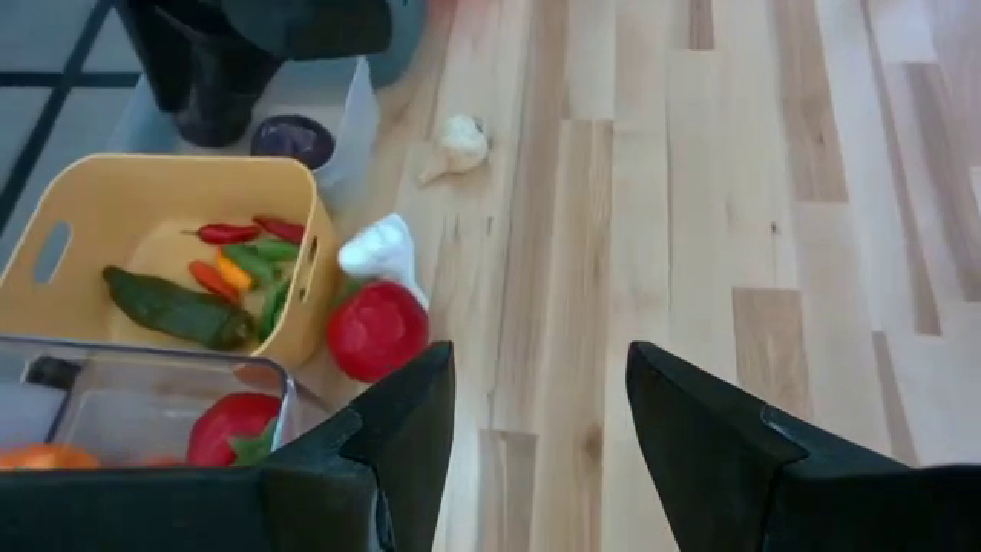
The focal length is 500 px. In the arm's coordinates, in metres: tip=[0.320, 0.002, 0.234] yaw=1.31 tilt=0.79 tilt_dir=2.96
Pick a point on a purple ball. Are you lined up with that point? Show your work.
Purple ball: pixel (293, 140)
Going straight down, the gripper lands at: (541, 463)
Error right in the image ≈ -0.181 m
Error up in the image ≈ 0.232 m
Image right, in the arm's axes = (cos(yaw), sin(yaw)) = (cos(1.31), sin(1.31)) = (0.258, 0.966)
Image up, in the arm's axes = (-sin(yaw), cos(yaw)) = (-0.966, 0.258)
Move = error right × image right + error up × image up = -0.181 × (0.258, 0.966) + 0.232 × (-0.966, 0.258) = (-0.271, -0.115) m
Goal = tip + move = (0.320, 0.002) + (-0.271, -0.115) = (0.049, -0.113) m
Distance to move = √((-0.271)² + (-0.115)²) = 0.294 m
Lined up (within 0.02 m)? 0.294 ≥ 0.02, so no
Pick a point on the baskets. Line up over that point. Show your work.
Baskets: pixel (311, 284)
Going straight down, the gripper lands at: (541, 463)
Error right in the image ≈ -0.149 m
Error up in the image ≈ 0.110 m
Image right, in the arm's axes = (cos(yaw), sin(yaw)) = (cos(1.31), sin(1.31)) = (0.258, 0.966)
Image up, in the arm's axes = (-sin(yaw), cos(yaw)) = (-0.966, 0.258)
Move = error right × image right + error up × image up = -0.149 × (0.258, 0.966) + 0.110 × (-0.966, 0.258) = (-0.145, -0.116) m
Goal = tip + move = (0.320, 0.002) + (-0.145, -0.116) = (0.175, -0.114) m
Distance to move = √((-0.145)² + (-0.116)²) = 0.186 m
Lined up already (within 0.02 m)? 0.186 ≥ 0.02, so no
